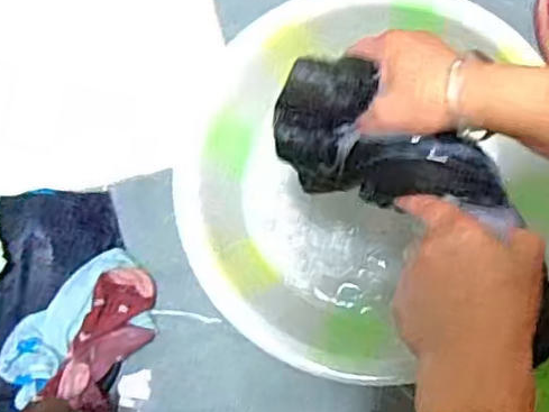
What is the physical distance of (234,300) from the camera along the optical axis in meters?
0.61

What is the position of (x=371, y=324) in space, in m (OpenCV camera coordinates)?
(0.097, 0.116, 0.676)

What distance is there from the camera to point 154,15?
2.859 feet

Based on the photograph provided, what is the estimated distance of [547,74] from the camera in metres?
0.39

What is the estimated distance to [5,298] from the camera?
0.72 meters

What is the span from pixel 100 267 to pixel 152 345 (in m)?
0.09

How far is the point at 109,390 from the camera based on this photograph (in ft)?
2.25

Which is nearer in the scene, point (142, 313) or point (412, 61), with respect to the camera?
point (412, 61)

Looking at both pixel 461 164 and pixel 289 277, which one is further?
pixel 289 277

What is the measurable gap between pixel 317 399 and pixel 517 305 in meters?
0.39

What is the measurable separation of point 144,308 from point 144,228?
82 millimetres

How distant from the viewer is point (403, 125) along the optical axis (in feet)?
1.48

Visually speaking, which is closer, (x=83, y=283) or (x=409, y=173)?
(x=409, y=173)

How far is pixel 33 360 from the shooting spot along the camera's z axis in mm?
689

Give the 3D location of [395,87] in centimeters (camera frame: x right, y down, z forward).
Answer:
(8.2, -7.9, 44.9)

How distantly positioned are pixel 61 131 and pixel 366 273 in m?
0.46

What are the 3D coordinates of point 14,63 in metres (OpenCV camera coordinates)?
(-0.336, -0.190, 0.956)

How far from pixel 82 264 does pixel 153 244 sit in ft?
0.23

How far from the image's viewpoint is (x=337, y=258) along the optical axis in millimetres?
692

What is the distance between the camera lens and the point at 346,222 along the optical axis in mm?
698

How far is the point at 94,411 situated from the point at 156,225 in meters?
0.18
